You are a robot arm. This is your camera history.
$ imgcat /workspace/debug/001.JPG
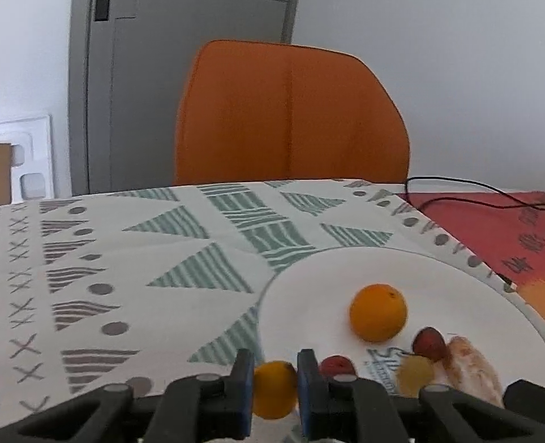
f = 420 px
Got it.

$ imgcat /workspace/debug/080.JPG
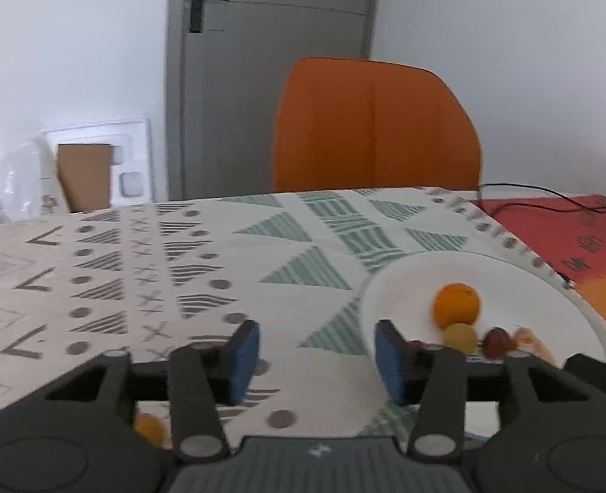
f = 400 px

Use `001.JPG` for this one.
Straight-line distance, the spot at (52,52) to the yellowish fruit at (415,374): 1563mm.
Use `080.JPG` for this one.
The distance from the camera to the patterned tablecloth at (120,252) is 371mm.
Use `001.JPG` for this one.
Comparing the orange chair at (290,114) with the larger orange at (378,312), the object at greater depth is the orange chair.
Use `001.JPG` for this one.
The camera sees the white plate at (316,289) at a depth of 290mm.
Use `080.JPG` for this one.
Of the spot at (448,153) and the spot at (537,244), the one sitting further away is the spot at (448,153).
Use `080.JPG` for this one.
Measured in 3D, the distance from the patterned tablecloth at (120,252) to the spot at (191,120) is 1319mm.
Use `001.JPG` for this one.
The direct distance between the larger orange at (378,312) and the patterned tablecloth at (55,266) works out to 251mm.
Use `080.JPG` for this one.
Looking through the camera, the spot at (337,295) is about 345mm away.
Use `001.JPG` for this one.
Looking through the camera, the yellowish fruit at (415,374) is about 225mm away.
